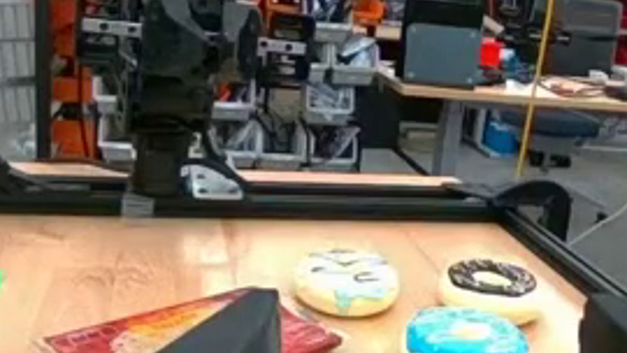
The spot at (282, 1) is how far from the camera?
Maybe 2.30 metres.
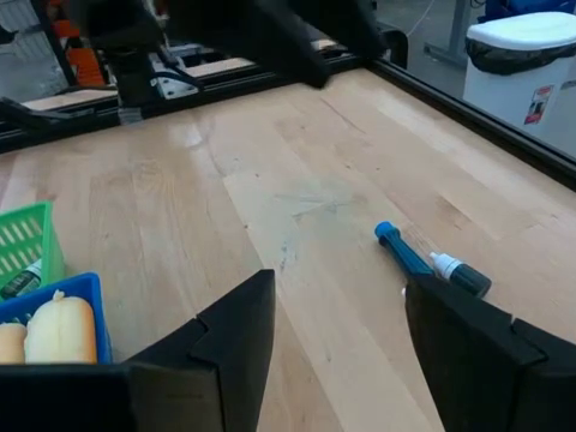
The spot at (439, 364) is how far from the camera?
Maybe 0.08 metres.
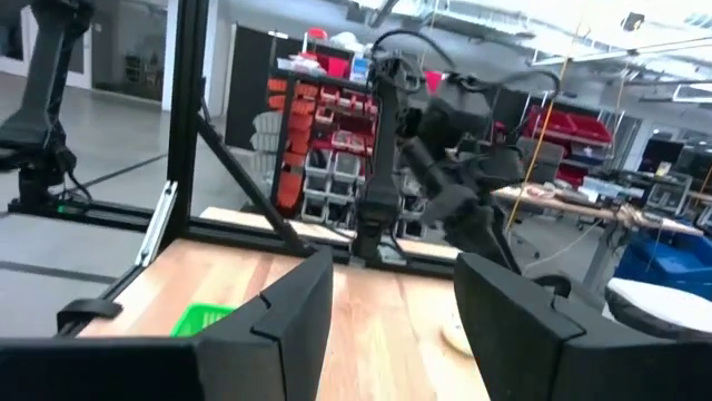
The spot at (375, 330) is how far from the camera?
Maybe 0.53 metres.
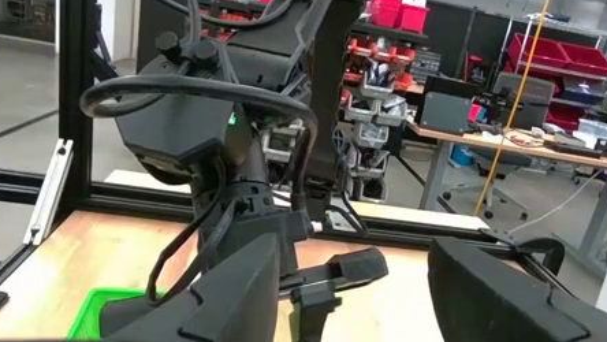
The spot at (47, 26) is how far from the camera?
Maybe 5.21 metres.
